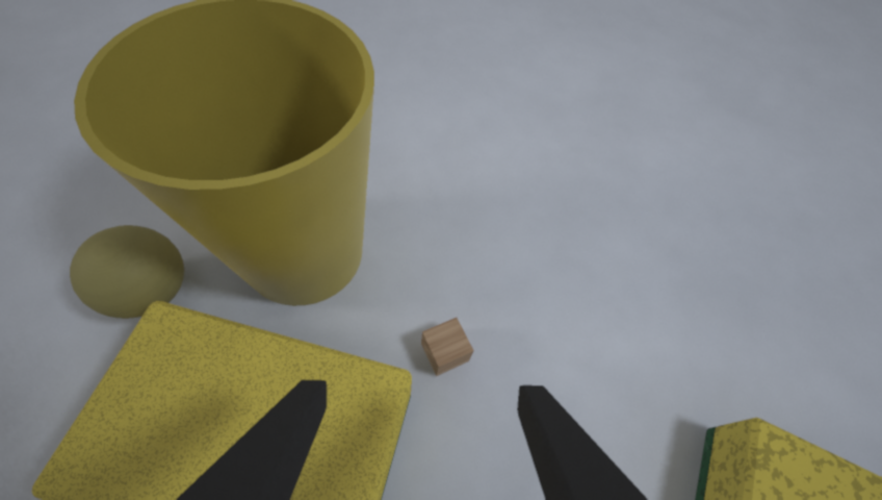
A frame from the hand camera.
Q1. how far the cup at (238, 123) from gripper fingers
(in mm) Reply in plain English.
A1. The separation between the fingertips and the cup at (238, 123) measures 151 mm.

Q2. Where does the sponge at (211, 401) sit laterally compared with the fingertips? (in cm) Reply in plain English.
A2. The side-to-side move that centers the gripper on the sponge at (211, 401) is 8.0 cm left.

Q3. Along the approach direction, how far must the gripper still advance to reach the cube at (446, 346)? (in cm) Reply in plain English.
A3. The approach-axis offset between the TCP and the cube at (446, 346) is 8.2 cm.

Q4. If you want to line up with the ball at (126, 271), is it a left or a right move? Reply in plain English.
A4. The ball at (126, 271) is positioned to the gripper's left.

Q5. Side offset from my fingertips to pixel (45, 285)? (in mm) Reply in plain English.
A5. The lateral move that lines the hand up with pixel (45, 285) is 190 mm left.

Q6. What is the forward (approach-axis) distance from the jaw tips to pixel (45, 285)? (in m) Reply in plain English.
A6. The gripper's remaining advance to be level with pixel (45, 285) is 0.110 m.

